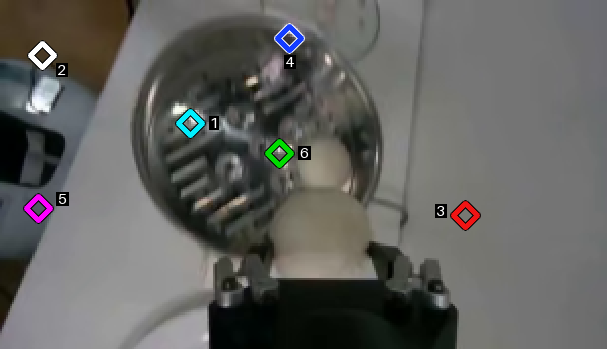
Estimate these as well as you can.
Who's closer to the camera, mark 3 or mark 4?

mark 4

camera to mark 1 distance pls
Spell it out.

forty-one centimetres

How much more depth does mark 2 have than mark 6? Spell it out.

seventy-eight centimetres

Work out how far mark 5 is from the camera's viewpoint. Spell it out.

eighty-nine centimetres

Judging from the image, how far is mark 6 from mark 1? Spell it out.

twelve centimetres

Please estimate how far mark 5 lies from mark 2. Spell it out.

seventy-one centimetres

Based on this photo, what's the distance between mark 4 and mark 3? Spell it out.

thirty-nine centimetres

